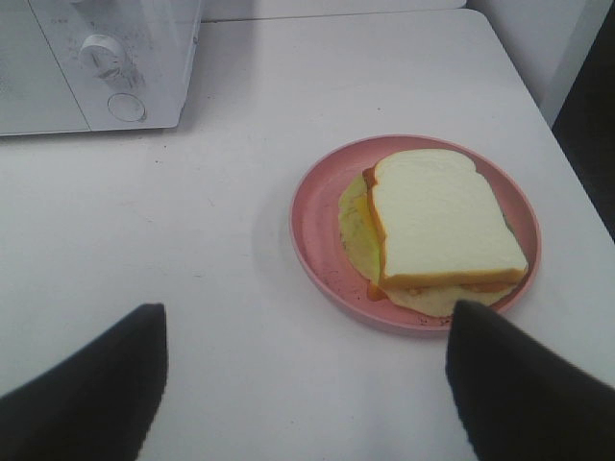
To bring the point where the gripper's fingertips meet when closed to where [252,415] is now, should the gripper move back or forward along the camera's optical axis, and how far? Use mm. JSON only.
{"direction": "forward", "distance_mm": 220}

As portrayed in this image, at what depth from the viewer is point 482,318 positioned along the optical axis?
10.5 centimetres

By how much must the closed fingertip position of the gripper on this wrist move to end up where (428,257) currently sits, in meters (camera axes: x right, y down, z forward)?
(0.090, 0.003, 0.236)

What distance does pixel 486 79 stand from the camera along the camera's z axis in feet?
1.93

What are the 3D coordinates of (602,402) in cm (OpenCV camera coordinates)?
(4.5, 2.9, 7.4)

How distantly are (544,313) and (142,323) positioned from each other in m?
0.36

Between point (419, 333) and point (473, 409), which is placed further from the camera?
point (419, 333)

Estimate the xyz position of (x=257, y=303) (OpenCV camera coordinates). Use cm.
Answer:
(-4.1, 7.6, 39.6)

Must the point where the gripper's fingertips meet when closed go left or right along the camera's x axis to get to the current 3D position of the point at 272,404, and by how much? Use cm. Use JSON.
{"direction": "left", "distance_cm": 2.5}

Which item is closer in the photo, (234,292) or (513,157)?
(234,292)

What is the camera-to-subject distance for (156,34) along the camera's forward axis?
445mm

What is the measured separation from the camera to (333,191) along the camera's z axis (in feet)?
1.51

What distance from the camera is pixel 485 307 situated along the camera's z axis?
112mm

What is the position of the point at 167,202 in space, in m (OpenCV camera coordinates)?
(-0.137, -0.010, 0.471)

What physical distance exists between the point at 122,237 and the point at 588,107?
1657 mm

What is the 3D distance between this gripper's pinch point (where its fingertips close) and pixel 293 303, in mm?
279

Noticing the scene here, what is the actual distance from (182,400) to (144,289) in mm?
104

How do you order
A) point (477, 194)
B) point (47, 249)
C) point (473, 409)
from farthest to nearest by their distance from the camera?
point (47, 249) > point (477, 194) > point (473, 409)

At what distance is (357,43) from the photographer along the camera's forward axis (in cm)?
64.5

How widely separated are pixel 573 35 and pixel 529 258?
28.2cm

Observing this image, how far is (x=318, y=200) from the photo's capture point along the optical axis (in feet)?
1.49

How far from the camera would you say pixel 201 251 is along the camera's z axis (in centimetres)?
43.3

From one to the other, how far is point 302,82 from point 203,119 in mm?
132

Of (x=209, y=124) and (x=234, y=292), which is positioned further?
(x=209, y=124)

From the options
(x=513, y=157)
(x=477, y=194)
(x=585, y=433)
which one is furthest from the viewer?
(x=513, y=157)

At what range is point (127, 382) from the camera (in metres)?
0.10

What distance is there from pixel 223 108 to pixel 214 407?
34.3 cm
